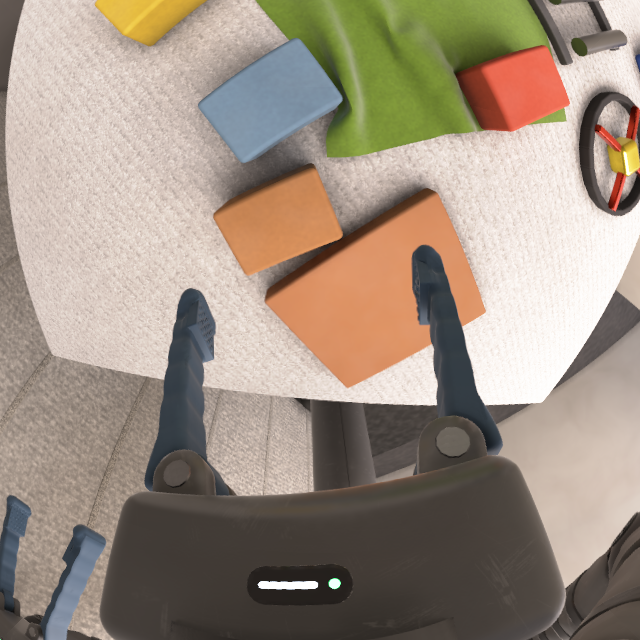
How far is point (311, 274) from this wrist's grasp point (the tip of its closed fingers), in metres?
0.14

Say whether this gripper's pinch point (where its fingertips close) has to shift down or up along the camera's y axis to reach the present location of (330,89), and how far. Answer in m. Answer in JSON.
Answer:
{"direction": "up", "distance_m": 0.160}

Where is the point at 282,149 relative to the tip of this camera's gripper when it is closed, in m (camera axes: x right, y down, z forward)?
(-0.030, -0.150, 0.084)

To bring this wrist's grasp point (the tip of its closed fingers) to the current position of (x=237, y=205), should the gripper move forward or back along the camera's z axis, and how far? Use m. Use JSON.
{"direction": "forward", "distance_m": 0.058}

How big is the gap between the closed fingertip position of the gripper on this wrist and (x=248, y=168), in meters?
0.17

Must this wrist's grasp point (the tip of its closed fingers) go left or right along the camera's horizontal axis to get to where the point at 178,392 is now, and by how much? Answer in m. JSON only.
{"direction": "left", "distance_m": 0.048}

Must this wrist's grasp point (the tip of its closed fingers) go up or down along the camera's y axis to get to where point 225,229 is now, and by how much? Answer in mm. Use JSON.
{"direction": "up", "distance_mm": 61}

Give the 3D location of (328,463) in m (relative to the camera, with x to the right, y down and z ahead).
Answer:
(0.019, 0.323, 0.614)

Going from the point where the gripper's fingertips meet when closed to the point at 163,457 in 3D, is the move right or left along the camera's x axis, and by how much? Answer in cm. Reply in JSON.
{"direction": "left", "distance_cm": 4.3}

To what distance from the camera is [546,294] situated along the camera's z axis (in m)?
0.37

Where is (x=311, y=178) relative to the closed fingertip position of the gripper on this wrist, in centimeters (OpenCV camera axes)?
(0.0, -9.7, 4.9)

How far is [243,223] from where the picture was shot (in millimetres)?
243

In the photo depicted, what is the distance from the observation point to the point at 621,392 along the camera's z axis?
1268mm

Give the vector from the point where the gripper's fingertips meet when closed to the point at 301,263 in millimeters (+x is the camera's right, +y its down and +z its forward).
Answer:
(-14, -45, 156)

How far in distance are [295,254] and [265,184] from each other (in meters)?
0.07

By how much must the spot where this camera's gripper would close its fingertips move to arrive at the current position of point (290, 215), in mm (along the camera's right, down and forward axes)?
(-18, -70, 66)

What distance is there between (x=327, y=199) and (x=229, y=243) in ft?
0.31

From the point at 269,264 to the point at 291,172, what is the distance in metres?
0.09

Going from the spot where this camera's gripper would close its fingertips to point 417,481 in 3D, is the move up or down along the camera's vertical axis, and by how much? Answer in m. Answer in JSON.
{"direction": "down", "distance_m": 0.052}

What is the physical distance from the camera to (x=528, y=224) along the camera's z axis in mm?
306
